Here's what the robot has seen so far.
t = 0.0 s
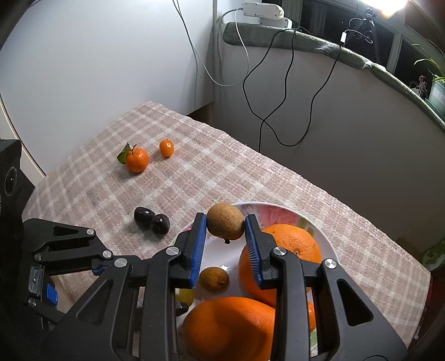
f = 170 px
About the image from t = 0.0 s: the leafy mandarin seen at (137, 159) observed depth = 22.8 cm
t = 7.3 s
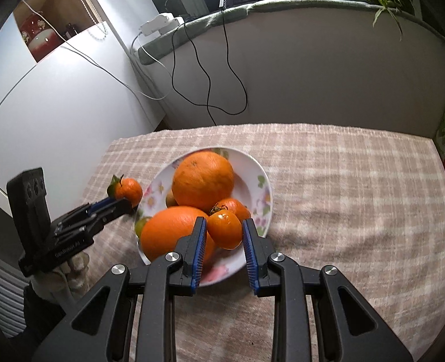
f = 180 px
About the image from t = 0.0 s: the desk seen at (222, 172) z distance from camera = 24.6 cm
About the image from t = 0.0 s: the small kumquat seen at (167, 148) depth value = 25.6 cm
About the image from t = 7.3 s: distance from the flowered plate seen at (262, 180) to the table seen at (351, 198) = 11.3 cm
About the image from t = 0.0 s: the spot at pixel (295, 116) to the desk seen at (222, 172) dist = 34.4 cm
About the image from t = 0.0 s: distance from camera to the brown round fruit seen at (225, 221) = 11.6 cm
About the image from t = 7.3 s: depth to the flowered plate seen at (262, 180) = 19.1 cm
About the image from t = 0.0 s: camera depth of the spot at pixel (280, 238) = 12.4 cm
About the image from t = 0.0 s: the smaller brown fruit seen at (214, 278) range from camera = 13.2 cm
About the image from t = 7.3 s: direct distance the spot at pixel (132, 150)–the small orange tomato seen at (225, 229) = 36.7 cm
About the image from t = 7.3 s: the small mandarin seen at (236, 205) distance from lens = 16.6 cm
